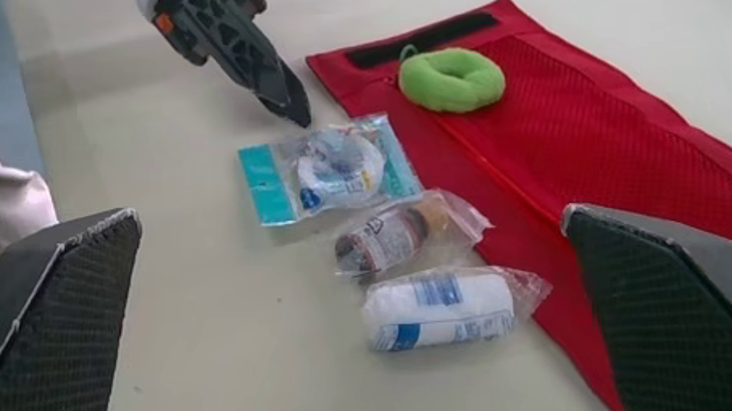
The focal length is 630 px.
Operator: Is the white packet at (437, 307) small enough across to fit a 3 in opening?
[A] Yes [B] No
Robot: A
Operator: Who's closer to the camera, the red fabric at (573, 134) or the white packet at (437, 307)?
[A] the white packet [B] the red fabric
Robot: A
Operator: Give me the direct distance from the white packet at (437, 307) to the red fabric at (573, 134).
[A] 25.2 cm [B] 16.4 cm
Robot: B
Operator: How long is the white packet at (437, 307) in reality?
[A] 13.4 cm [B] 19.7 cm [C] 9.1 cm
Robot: C
